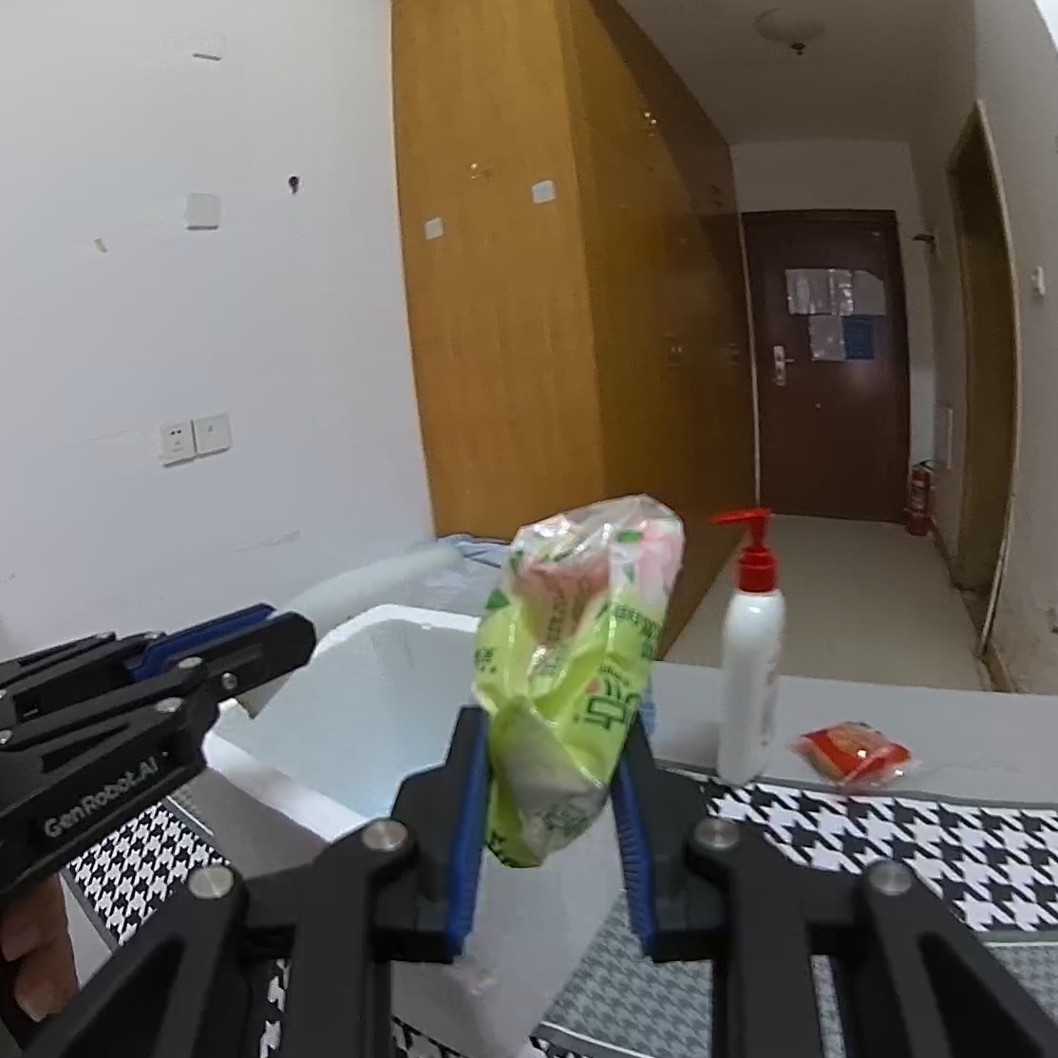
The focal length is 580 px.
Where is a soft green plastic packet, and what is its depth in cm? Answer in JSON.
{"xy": [565, 646], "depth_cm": 11.4}
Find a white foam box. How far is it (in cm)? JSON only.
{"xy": [322, 761], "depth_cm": 31.2}
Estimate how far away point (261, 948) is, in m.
0.063
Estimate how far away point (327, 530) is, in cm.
142.9
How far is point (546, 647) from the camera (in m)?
0.118
